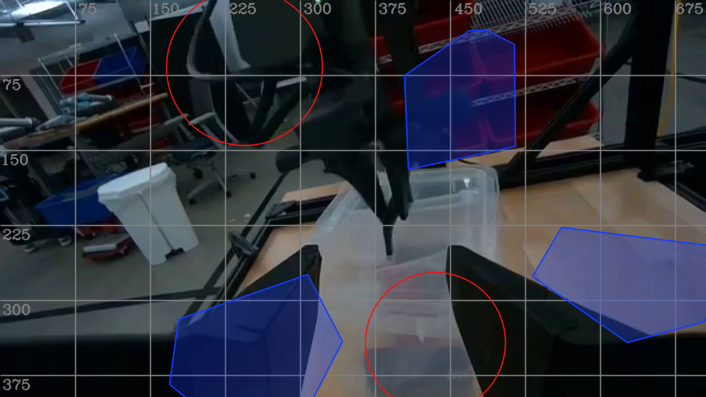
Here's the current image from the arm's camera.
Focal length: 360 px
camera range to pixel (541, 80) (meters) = 1.8
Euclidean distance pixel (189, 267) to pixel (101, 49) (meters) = 3.8
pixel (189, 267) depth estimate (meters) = 2.3
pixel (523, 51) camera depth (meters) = 1.9
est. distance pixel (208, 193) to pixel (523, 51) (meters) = 2.9
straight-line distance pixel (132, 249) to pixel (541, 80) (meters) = 3.0
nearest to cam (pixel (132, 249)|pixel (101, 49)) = pixel (132, 249)
